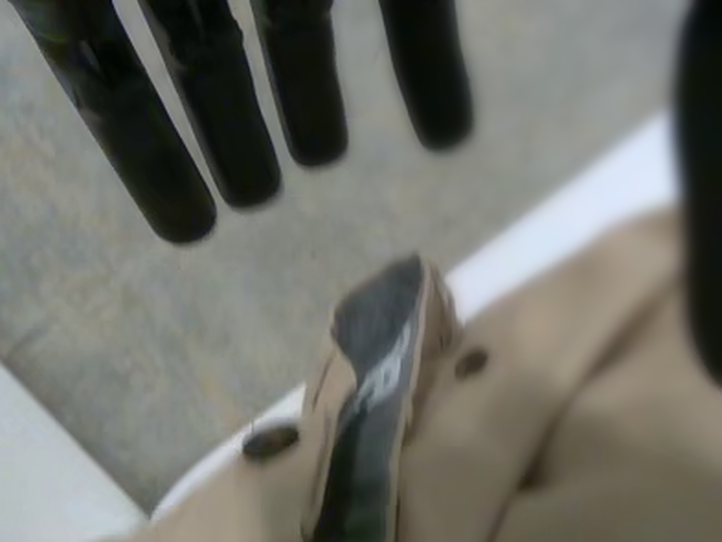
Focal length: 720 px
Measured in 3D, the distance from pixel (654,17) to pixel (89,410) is 49.5 centimetres.
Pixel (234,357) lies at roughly 52.6 centimetres from the camera.
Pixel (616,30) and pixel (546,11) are 5.6 centimetres apart.
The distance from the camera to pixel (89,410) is 51.6 centimetres.
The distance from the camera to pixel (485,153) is 52.3 centimetres.
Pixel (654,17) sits 52.0 centimetres from the camera.
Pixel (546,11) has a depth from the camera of 50.5 centimetres.
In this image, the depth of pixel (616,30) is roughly 51.7 centimetres.
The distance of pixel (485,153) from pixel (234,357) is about 23.4 centimetres.
